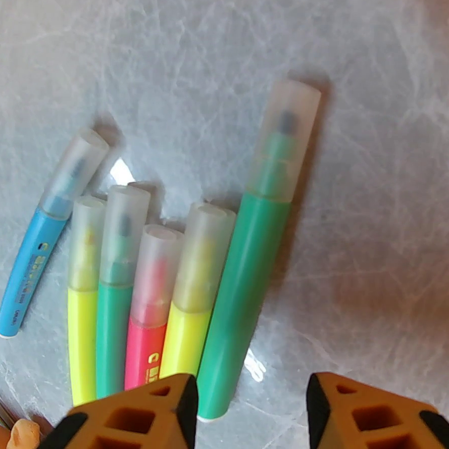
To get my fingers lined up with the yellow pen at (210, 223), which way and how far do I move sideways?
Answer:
left by 1.3 centimeters
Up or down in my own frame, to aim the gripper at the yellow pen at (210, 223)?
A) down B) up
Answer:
B
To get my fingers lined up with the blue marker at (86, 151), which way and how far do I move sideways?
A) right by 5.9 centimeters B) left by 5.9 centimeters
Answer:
B
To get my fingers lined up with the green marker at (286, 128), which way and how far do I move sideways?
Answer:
right by 1.1 centimeters
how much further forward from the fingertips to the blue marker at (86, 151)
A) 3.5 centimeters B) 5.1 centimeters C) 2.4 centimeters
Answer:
B
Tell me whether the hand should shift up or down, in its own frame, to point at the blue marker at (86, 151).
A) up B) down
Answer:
A
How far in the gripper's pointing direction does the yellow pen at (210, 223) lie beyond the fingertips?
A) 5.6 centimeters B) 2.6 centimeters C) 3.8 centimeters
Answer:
C
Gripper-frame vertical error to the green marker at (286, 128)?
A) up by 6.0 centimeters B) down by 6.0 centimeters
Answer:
A
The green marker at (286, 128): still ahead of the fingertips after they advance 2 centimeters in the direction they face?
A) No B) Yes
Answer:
B
